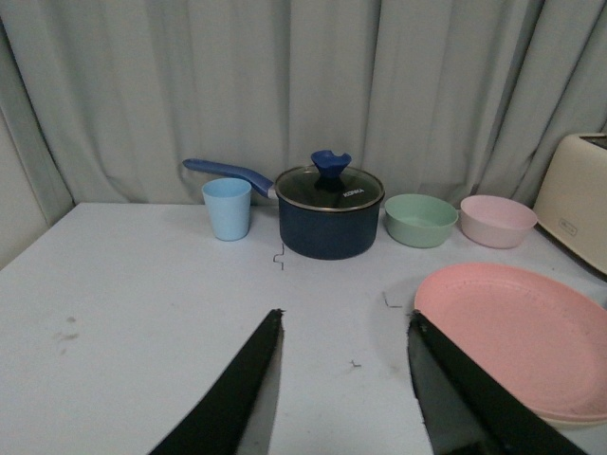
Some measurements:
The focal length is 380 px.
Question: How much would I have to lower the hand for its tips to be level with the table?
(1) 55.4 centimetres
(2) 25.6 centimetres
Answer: 2

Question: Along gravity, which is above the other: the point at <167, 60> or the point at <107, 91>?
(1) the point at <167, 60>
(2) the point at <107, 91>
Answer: 1

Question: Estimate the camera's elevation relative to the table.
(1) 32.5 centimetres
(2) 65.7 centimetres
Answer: 1

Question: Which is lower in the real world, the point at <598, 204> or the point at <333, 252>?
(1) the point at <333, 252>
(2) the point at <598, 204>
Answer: 1

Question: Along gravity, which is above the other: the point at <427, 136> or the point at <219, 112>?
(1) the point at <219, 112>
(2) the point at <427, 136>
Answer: 1

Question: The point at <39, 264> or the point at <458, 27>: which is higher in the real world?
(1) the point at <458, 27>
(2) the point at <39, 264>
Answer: 1

